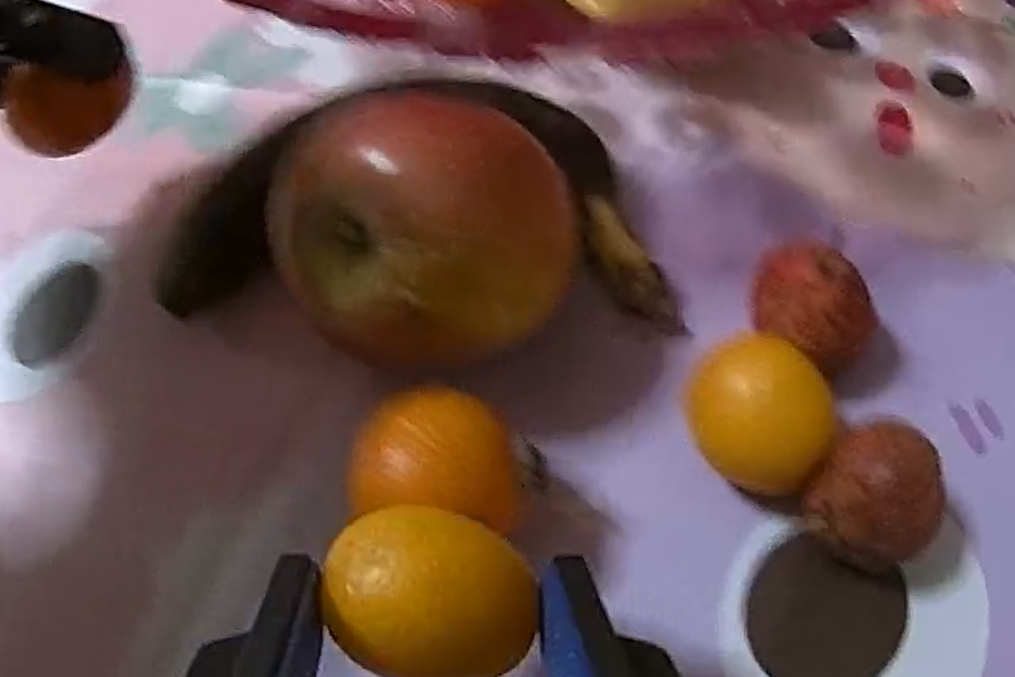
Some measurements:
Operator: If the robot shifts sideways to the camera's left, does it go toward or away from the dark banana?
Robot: Toward
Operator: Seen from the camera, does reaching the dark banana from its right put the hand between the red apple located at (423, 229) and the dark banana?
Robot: Yes
